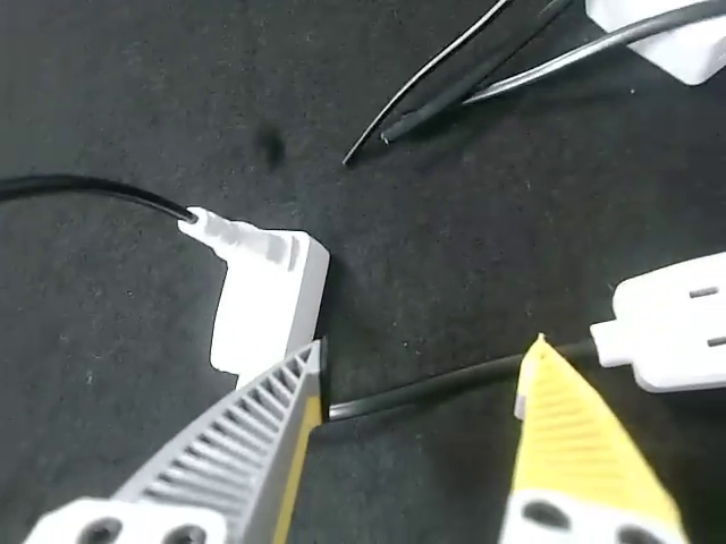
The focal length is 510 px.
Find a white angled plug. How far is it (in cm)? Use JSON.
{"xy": [267, 299], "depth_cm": 16.4}
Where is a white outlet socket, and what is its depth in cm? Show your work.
Pixel: (675, 329)
Endpoints: (657, 270), (657, 392)
Apparent size = 392 - 270 = 122 px
Actual size ~ 3.0 cm
Distance = focal length * actual size / apparent size = 510 * 3.0 / 122 = 12.5 cm
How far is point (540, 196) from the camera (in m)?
0.16
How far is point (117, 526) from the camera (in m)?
0.07
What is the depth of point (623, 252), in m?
0.15
